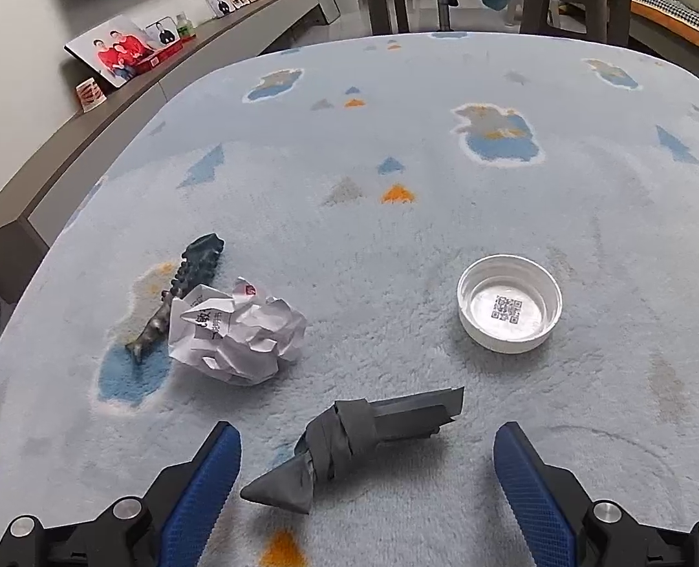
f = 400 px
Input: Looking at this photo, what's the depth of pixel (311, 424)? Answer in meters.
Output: 0.117 meters.
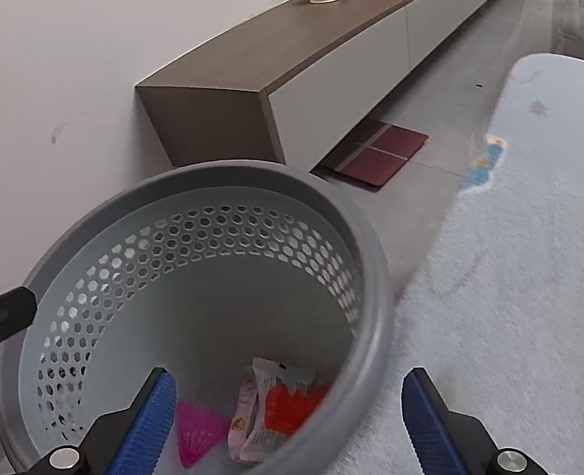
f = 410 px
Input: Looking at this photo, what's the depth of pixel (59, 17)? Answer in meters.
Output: 0.556 meters.
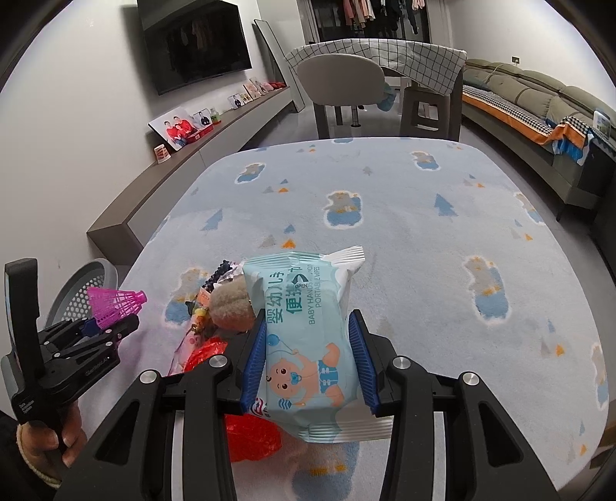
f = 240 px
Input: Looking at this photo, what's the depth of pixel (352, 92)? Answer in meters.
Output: 0.740 meters.
